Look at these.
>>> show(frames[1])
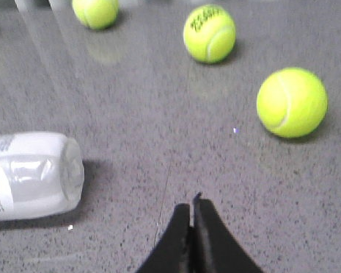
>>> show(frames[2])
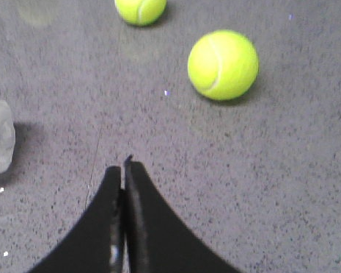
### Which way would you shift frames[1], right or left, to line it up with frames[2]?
Left.

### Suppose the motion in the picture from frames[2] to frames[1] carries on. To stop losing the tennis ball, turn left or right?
Right.

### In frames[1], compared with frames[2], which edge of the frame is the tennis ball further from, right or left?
Left.

